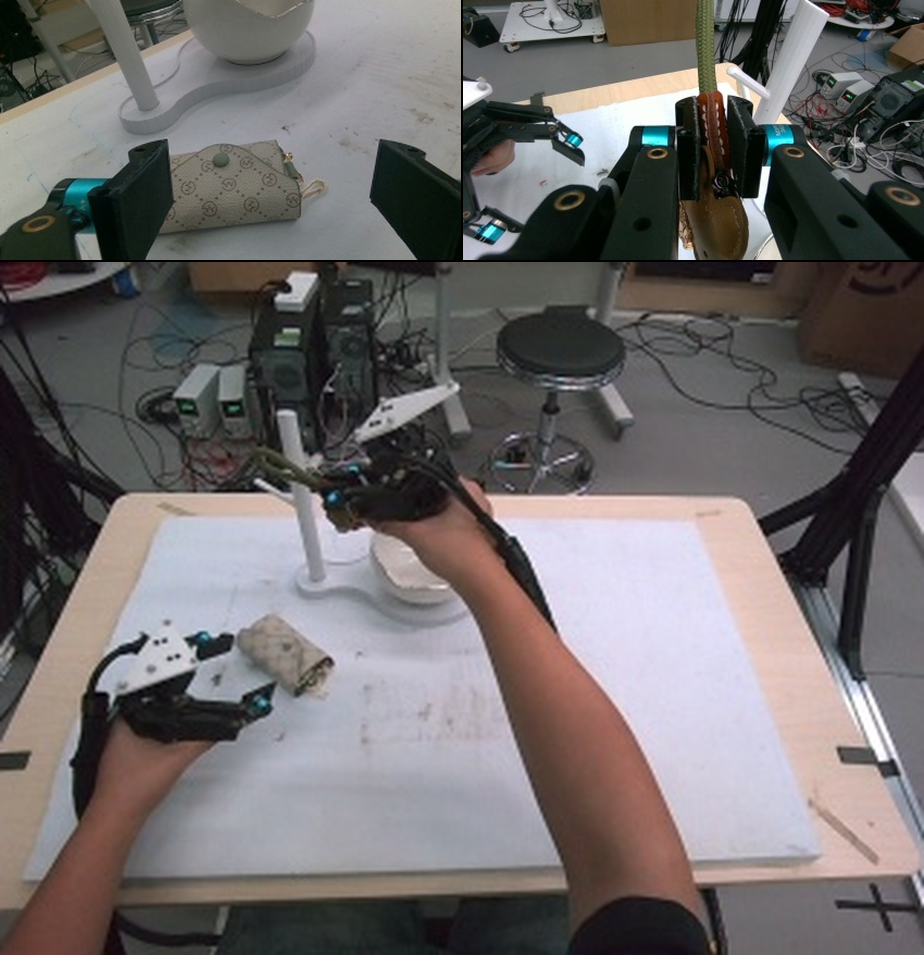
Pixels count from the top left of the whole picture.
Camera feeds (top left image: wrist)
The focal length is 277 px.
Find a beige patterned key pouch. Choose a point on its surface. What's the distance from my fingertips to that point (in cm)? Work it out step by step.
Where the fingertips would meet: pixel (270, 171), depth ≈ 11.4 cm
Beige patterned key pouch: pixel (233, 187), depth ≈ 16.3 cm
Forward = object depth − fingertip depth = 16.3 − 11.4 = 4.9 cm
Right of the fingertips ≈ -1.8 cm
Down from the fingertips ≈ 1.3 cm
Distance = √(forward² + right² + down²) = √(4.9² + (-1.8)² + 1.3²) = 5.4 cm
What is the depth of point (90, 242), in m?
0.179
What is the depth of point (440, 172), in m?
0.079
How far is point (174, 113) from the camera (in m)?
0.262
